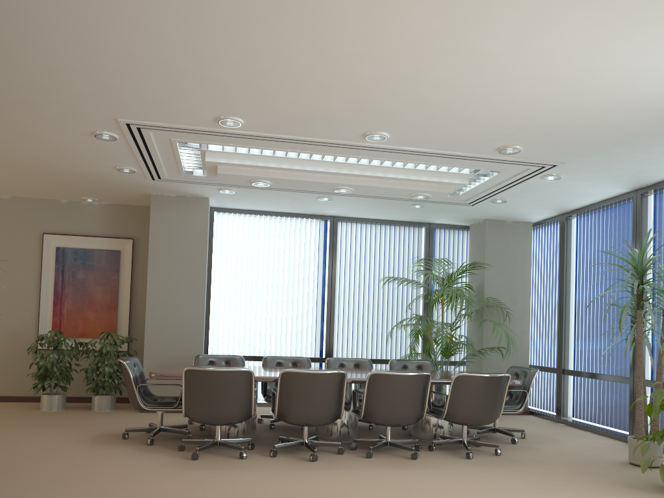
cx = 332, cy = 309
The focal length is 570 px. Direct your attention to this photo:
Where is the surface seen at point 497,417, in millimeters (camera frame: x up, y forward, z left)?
(-1101, 5861, -1692)

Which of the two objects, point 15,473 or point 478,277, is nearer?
point 15,473

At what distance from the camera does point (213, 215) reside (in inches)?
345

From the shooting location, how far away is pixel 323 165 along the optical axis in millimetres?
6189

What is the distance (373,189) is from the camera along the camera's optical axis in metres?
6.57

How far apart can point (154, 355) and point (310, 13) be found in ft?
18.7

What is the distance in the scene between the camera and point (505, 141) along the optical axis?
17.5 ft

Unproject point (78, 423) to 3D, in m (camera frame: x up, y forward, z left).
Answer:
(-1.36, 6.85, 3.04)

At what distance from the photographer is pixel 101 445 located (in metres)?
5.72

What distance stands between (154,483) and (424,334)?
565 centimetres

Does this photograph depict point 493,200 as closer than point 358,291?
Yes

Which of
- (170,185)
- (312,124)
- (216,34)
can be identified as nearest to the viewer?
(216,34)

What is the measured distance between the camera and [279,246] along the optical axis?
905cm

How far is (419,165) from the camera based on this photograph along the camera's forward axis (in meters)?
6.34

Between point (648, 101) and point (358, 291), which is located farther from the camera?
point (358, 291)

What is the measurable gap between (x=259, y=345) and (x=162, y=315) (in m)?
1.64

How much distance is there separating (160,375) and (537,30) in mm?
4277

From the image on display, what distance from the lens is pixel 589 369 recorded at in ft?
25.8

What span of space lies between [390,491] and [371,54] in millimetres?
3154

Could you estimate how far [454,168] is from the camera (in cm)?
642

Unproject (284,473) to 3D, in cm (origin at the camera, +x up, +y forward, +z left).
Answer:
(-139, 487, 41)

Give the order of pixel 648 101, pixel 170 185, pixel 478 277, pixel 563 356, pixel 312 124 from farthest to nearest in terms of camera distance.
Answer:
1. pixel 478 277
2. pixel 563 356
3. pixel 170 185
4. pixel 312 124
5. pixel 648 101

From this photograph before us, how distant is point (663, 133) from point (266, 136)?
3523mm
